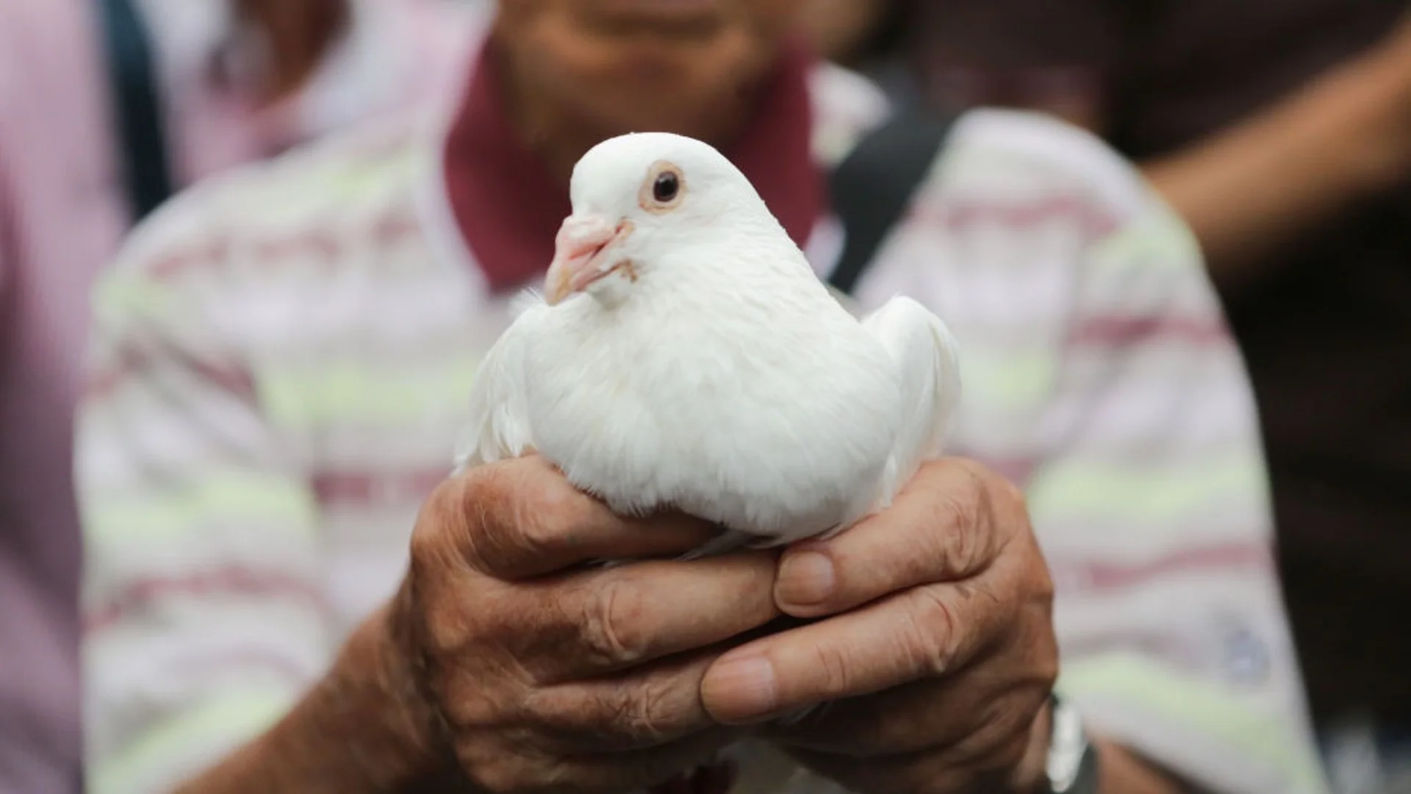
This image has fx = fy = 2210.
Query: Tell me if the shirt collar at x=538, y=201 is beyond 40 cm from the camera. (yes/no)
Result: yes
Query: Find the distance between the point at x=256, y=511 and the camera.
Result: ~90.0 cm
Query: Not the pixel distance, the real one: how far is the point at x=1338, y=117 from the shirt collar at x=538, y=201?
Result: ~45.4 cm
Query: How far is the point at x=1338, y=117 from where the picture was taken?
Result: ~111.6 cm
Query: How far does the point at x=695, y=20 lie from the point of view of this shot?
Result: ~86.2 cm
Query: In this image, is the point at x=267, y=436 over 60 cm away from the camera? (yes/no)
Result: yes
